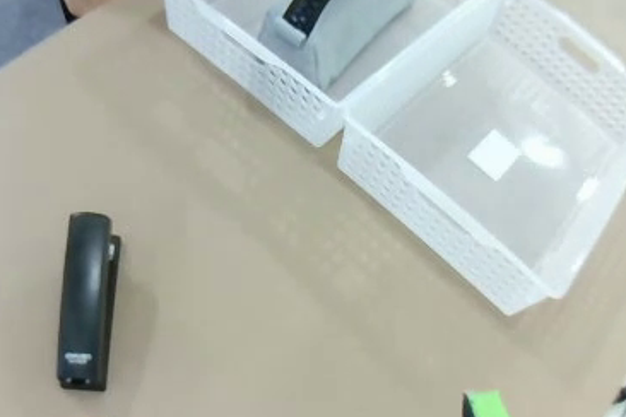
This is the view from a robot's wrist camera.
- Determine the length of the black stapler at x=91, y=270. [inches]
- 4.6 in.
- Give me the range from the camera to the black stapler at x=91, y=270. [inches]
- 15.8 in from the camera.
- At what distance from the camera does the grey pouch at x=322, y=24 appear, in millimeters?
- Roughly 508 mm.
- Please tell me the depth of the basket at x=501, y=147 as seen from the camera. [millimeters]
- The depth is 549 mm.
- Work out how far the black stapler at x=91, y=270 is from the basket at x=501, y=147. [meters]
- Close to 0.391 m.
